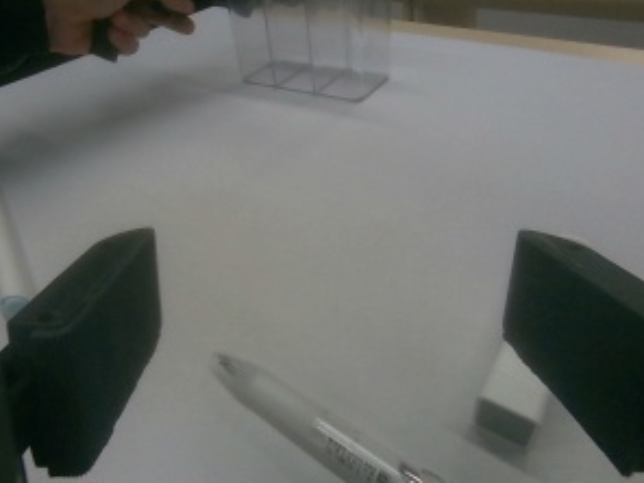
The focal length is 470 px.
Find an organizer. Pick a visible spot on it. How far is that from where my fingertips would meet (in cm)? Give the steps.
Where the fingertips would meet: pixel (325, 258), depth ≈ 11.2 cm
Organizer: pixel (307, 9), depth ≈ 36.4 cm
Ahead = object depth - fingertip depth = 36.4 - 11.2 = 25.2 cm
Right of the fingertips ≈ 0.7 cm
Down from the fingertips ≈ -17.4 cm
Straight-line distance = √(ahead² + right² + down²) = √(25.2² + 0.7² + (-17.4)²) = 30.6 cm
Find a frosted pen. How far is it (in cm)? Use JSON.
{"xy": [3, 246], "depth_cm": 27.7}
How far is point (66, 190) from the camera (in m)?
0.328
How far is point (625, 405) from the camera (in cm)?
6.9
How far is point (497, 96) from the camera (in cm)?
36.4
